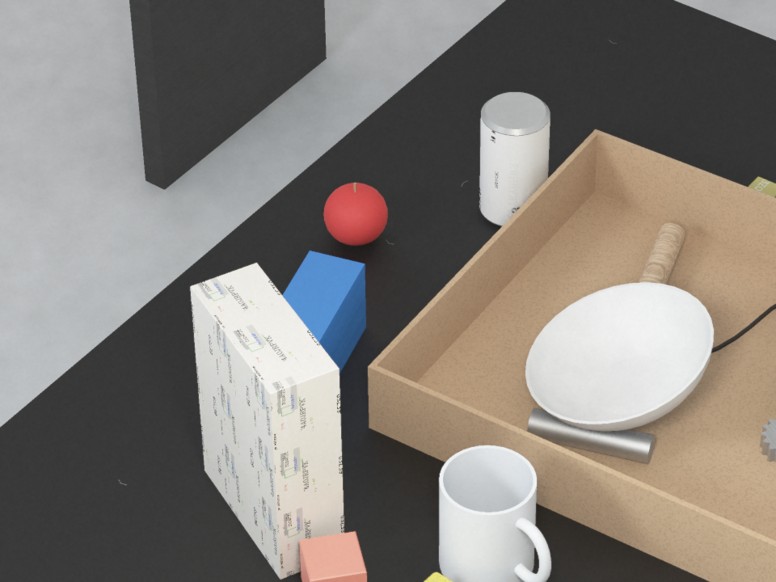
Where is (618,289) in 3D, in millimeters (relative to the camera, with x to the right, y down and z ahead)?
(208, -1, 2468)

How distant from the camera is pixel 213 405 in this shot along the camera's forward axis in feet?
7.638

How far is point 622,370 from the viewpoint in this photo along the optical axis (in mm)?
2451

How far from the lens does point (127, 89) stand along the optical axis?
4349 mm

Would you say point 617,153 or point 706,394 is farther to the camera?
point 617,153

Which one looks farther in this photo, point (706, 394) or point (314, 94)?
point (314, 94)

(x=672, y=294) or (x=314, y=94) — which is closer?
(x=672, y=294)

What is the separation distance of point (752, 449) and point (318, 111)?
1.968 meters

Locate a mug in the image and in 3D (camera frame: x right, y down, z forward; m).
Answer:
(490, 518), at (0.084, 0.186, 2.243)

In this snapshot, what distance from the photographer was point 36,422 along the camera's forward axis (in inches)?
97.20

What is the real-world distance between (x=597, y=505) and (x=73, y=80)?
2201 millimetres

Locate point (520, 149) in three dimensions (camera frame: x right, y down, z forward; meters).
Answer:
(0.126, -0.134, 2.595)

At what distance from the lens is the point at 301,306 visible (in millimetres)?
2465

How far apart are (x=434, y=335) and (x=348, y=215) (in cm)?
17.9

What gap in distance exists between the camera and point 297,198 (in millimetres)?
2702

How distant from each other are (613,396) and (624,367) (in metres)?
0.035

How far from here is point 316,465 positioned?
2.256m

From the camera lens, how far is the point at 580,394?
8.023 ft

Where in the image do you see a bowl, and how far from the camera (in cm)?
(621, 356), 246.4 cm
